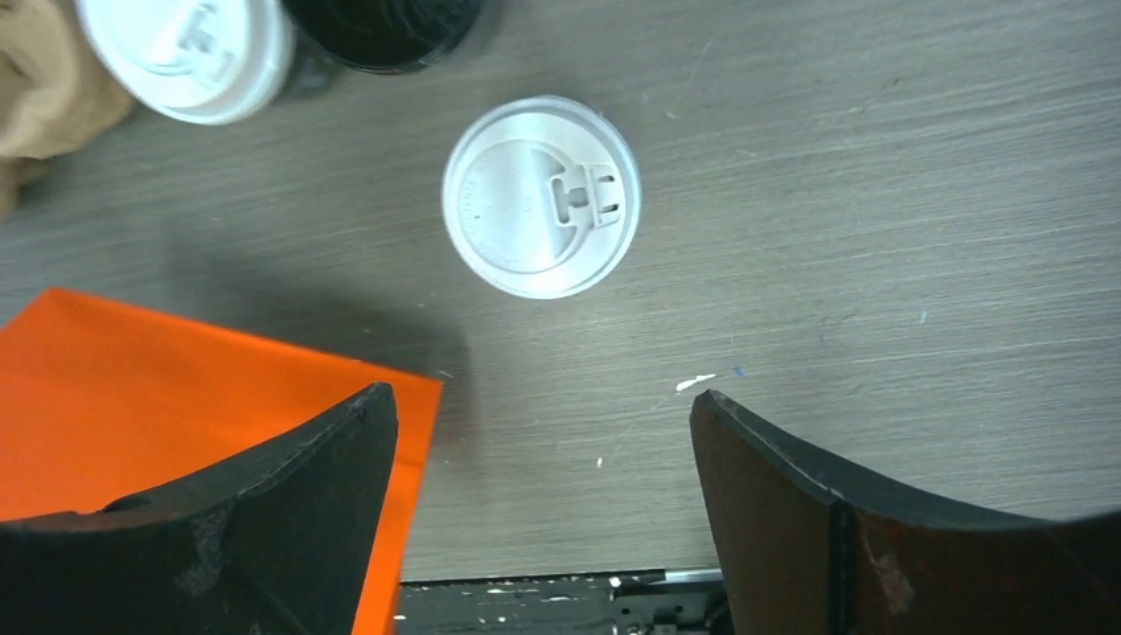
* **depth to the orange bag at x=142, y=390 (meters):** 0.274
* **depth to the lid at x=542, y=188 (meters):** 0.247
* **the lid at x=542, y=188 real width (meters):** 0.087
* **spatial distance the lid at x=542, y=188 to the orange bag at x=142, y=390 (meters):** 0.216
